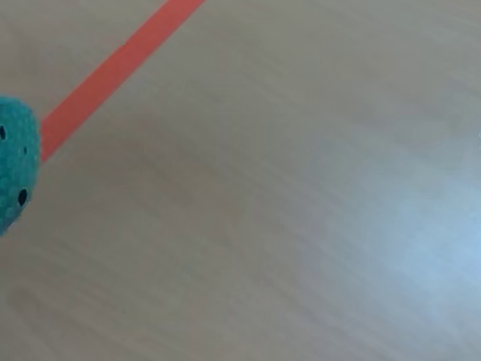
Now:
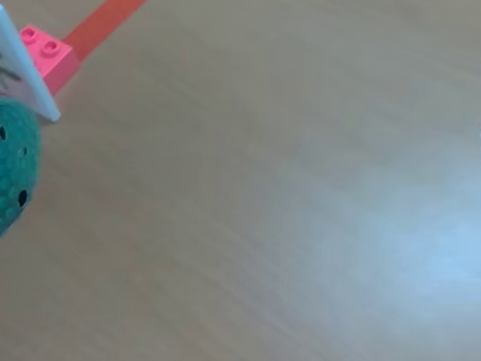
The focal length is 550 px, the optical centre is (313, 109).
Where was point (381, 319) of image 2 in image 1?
[455, 280]
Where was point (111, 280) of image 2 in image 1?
[199, 238]
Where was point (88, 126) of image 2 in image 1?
[173, 98]
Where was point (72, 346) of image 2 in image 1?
[165, 296]
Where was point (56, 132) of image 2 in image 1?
[144, 103]
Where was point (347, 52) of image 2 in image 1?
[414, 28]
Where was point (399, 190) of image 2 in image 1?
[469, 159]
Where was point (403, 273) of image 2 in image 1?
[475, 237]
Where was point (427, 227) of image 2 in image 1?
out of view
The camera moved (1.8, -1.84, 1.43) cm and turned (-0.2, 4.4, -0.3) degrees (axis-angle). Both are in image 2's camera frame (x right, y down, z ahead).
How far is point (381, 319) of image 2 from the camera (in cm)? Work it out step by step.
In image 1: (455, 280)
Lens distortion: small
Without the rotation = (455, 280) rotated by (0.2, -4.4, 0.3) degrees = (410, 276)
Disparity in y = 276 - 319 = -43 px
Pixels from centre = 276 - 109 = 167 px
Depth = (focal length * move down - pixels from centre * move ahead) / disparity = (550 * (-1.84) - 167 * 1.43) / (-43) = (-1012 - 238.81) / (-43) = -1250.81 / (-43) = 29.1 cm
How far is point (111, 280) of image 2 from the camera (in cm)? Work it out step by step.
In image 1: (199, 238)
Lens distortion: small
Without the rotation = (199, 238) rotated by (0.2, -4.4, 0.3) degrees = (154, 238)
Disparity in x = 154 - 111 = 43 px
Pixels from centre = 154 - 313 = -159 px
Depth = (focal length * move right - pixels from centre * move ahead) / disparity = (550 * 1.8 - (-159) * 1.43) / 43 = (990 - (-227.37)) / 43 = 1217.37 / 43 = 28.3 cm
